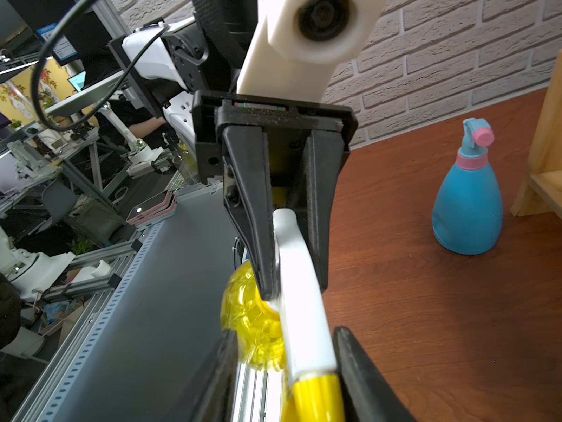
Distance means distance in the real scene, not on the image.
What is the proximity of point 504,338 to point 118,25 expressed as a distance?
909mm

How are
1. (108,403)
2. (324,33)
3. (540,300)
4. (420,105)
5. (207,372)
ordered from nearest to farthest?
1. (207,372)
2. (324,33)
3. (540,300)
4. (108,403)
5. (420,105)

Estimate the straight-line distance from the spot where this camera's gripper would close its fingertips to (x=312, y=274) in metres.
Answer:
0.027

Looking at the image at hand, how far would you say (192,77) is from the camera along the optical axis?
247mm

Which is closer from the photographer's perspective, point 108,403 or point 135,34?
point 135,34

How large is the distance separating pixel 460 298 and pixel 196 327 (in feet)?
1.462

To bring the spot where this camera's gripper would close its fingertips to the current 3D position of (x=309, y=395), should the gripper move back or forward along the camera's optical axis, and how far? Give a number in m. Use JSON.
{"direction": "back", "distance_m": 0.028}

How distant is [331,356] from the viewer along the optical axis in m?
0.075

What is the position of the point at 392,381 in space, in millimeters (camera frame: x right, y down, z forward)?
(138, 195, 291)

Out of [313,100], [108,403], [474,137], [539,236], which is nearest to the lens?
[313,100]

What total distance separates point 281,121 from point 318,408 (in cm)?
11.1

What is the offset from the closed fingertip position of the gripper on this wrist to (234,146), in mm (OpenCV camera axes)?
(-26, -79, 21)

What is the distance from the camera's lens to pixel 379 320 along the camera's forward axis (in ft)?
1.118

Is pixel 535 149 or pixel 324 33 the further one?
pixel 535 149

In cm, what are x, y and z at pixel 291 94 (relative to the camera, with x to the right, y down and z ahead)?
(0.6, -6.4, 13.7)

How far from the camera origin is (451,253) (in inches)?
14.27

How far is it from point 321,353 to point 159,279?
635 millimetres

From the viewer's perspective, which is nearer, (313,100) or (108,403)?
(313,100)

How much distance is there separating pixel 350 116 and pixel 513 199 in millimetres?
410

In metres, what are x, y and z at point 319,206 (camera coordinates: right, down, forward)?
(0.019, -0.002, 0.119)

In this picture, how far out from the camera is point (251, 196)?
0.113m

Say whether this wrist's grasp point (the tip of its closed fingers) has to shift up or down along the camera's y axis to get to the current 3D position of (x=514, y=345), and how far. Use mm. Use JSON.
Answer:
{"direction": "down", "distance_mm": 95}

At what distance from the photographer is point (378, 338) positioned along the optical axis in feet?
1.072

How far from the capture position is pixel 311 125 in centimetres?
12.8

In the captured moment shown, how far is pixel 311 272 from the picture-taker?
0.097 metres

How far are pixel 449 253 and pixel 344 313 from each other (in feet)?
0.617

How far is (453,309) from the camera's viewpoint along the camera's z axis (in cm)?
31.3
